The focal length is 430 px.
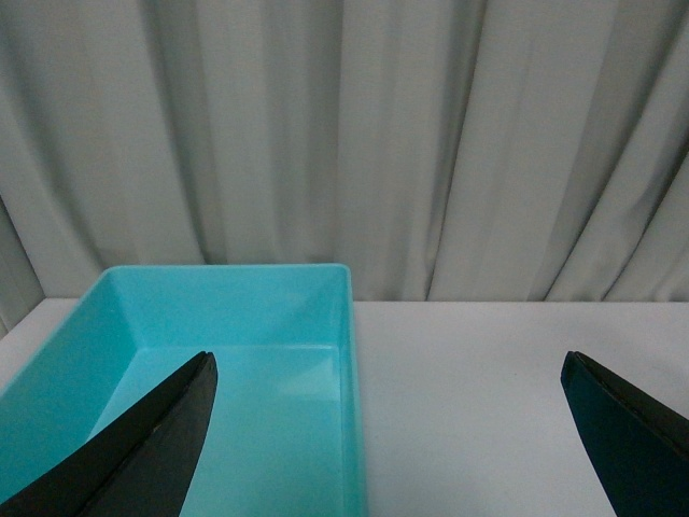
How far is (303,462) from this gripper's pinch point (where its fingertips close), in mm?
292

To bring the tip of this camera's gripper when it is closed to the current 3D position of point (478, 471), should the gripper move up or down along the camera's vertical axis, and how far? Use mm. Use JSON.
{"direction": "down", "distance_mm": 149}

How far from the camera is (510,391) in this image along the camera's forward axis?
1.396ft

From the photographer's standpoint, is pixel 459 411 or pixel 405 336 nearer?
pixel 459 411

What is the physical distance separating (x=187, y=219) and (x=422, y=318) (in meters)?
0.29

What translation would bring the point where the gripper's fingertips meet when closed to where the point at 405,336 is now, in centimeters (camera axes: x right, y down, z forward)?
(6.1, 6.0, 38.8)

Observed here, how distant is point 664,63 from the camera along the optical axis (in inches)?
15.32

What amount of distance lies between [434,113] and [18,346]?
0.51 m

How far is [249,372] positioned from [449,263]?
259 mm

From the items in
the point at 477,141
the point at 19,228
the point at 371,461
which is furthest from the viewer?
the point at 19,228

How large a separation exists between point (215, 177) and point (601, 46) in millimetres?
384

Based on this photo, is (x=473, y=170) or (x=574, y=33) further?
(x=473, y=170)

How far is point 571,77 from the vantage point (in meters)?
0.39

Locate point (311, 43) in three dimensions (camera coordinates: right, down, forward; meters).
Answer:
(-0.030, -0.202, 0.390)

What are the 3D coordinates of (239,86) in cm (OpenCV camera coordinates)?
(-9.6, -16.3, 39.3)

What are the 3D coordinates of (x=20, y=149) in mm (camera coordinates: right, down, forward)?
(-321, -115, 423)

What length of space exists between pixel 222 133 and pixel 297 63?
98mm

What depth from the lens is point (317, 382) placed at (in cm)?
42.6

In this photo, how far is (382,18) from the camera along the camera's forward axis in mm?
365

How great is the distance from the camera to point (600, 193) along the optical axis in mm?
471

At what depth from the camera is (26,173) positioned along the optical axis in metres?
0.44

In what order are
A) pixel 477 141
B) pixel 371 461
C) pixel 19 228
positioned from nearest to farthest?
pixel 371 461
pixel 477 141
pixel 19 228

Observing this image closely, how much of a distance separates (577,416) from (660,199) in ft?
1.61

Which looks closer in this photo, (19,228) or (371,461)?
(371,461)

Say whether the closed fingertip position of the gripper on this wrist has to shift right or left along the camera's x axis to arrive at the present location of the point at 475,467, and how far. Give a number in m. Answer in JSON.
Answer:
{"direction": "right", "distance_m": 0.100}

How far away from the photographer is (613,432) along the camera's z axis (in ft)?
0.28

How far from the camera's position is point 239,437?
374 mm
